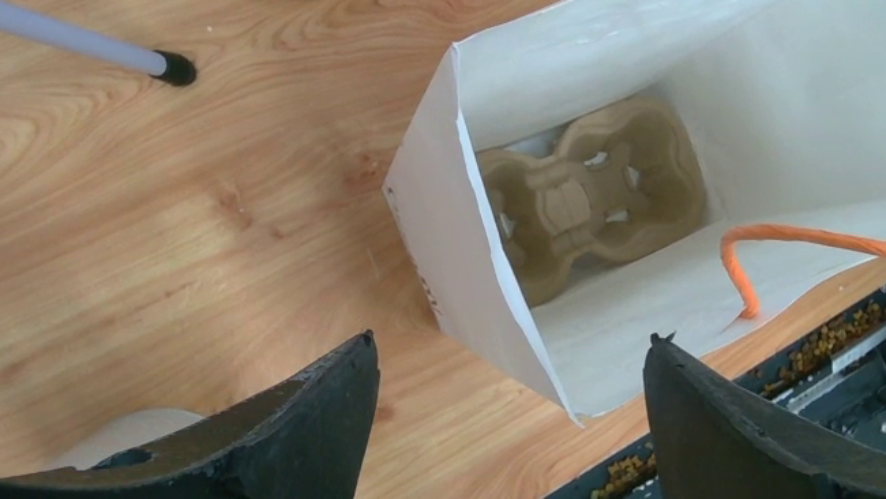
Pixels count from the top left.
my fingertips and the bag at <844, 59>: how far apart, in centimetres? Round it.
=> Distance is 23 centimetres.
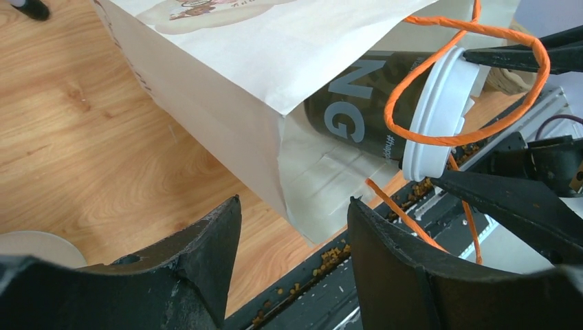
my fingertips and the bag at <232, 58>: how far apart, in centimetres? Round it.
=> Distance is 7 centimetres.
